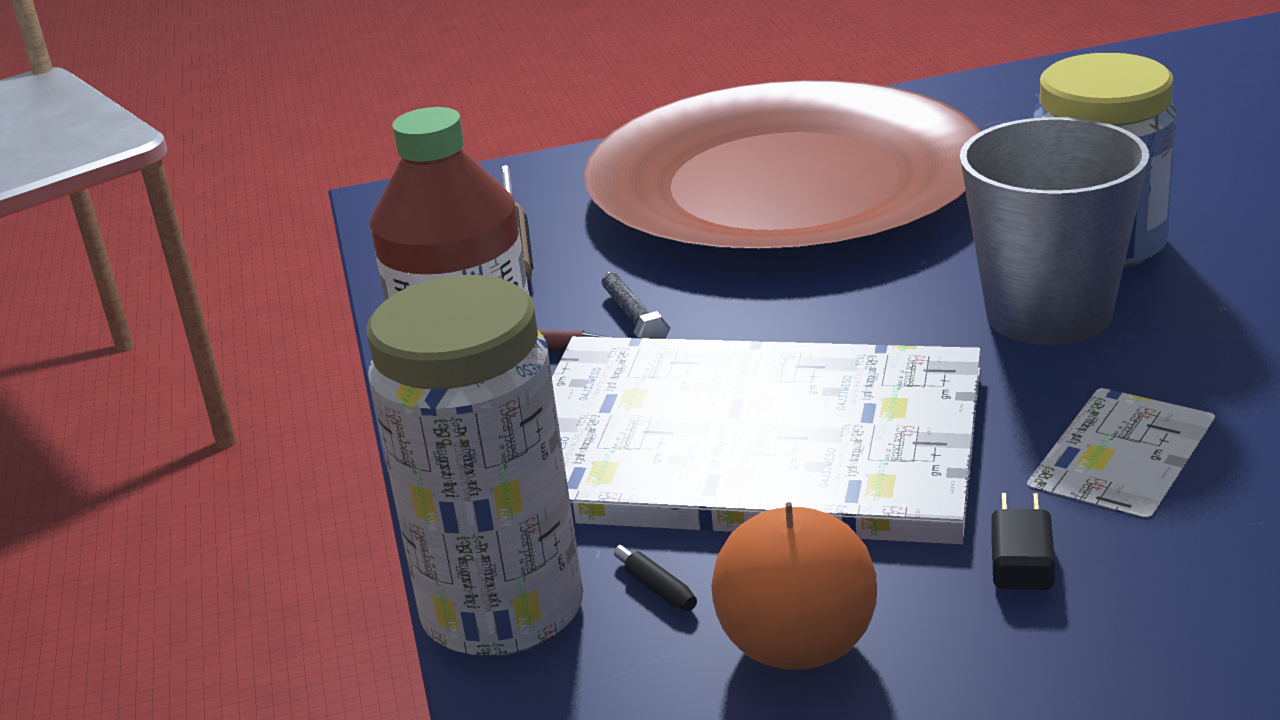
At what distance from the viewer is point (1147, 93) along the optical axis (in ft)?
2.680

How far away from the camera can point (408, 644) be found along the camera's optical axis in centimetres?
192.9

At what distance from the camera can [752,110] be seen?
3.493ft

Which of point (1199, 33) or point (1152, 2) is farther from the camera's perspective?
point (1152, 2)

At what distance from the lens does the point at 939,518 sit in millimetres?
679

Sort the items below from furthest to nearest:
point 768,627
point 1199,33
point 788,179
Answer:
point 1199,33 > point 788,179 > point 768,627

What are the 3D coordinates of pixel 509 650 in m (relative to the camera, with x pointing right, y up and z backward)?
(-0.050, -0.111, -0.642)

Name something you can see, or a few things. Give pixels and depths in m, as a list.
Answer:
- cup (1052, 234): 0.767 m
- card (1122, 452): 0.724 m

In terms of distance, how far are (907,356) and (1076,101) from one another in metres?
0.157

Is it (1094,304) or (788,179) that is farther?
(788,179)

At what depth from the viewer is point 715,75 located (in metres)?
3.366

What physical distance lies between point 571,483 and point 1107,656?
236 mm

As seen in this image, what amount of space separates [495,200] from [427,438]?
0.611 feet

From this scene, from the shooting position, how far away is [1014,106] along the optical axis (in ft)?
3.471

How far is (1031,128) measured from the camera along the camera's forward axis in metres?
0.824

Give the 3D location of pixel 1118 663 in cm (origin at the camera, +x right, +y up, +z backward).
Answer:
(17.5, -11.1, -61.2)

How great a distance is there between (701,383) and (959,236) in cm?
20.9

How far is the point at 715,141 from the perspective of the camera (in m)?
1.044
